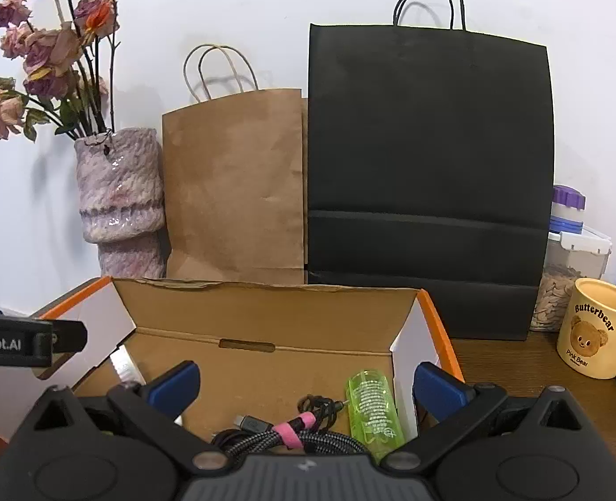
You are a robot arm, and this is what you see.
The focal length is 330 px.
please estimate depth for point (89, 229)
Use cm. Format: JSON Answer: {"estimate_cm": 37.2}
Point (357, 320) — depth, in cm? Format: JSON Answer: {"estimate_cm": 28.8}
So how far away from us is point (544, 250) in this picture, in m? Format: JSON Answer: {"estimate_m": 0.275}
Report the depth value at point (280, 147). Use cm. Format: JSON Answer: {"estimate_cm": 36.7}
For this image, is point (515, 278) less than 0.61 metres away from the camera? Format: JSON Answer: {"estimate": true}
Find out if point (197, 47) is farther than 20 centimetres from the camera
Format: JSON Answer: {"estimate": true}
